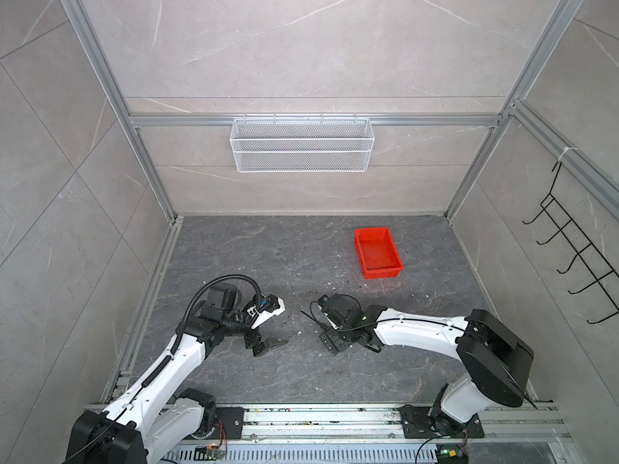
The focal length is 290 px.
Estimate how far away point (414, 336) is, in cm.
55.0
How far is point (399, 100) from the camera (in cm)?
90.7
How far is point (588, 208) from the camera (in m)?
0.692
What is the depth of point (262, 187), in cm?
117.4
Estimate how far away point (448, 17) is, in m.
0.749
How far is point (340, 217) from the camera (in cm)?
122.7
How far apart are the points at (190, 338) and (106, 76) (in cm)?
77.8
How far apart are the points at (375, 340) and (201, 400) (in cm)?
40.8
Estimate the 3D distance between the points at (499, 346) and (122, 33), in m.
1.107
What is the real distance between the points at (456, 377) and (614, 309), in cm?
38.9
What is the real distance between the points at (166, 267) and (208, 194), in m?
0.333
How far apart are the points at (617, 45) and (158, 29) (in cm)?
106.4
